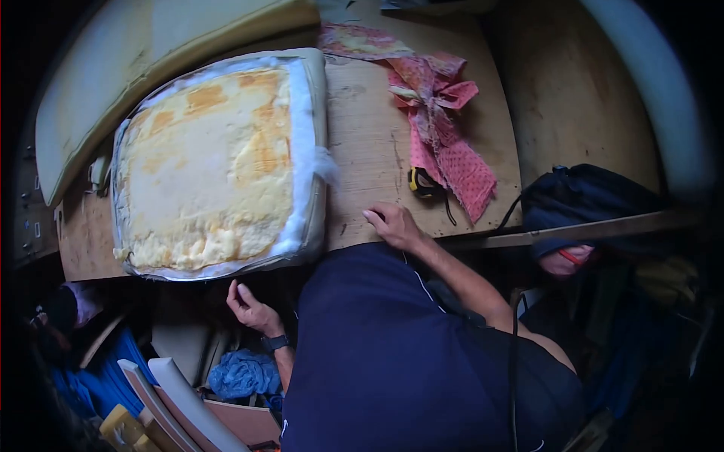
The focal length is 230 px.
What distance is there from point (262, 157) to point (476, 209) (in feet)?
1.782

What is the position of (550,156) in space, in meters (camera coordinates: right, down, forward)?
(0.597, -0.272, 0.555)

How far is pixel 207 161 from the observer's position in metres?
0.373

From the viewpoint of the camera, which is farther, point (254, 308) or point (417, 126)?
point (417, 126)

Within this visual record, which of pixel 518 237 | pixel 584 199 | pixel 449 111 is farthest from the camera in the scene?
pixel 518 237

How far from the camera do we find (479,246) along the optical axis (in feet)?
2.244

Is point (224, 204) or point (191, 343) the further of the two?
point (191, 343)

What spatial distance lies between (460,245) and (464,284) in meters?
0.352

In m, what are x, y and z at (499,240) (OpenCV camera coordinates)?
(0.393, 0.006, 0.619)

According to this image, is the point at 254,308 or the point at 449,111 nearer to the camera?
the point at 254,308

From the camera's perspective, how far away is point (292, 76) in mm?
387

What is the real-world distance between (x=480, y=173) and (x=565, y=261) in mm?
325

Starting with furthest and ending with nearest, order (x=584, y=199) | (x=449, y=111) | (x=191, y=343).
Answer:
(x=191, y=343)
(x=449, y=111)
(x=584, y=199)

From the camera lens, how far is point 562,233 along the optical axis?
0.396 meters

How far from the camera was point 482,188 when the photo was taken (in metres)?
0.568

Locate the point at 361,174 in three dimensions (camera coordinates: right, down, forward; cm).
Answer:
(-2.0, -15.7, 55.1)

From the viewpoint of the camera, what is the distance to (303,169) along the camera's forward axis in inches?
16.17

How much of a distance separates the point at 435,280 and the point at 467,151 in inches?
14.58

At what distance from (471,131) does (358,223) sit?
0.445 metres

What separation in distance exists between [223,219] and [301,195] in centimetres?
17.1

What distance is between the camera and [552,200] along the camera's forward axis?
43.2cm

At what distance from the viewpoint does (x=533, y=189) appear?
500 millimetres

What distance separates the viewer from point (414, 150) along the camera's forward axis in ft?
1.575
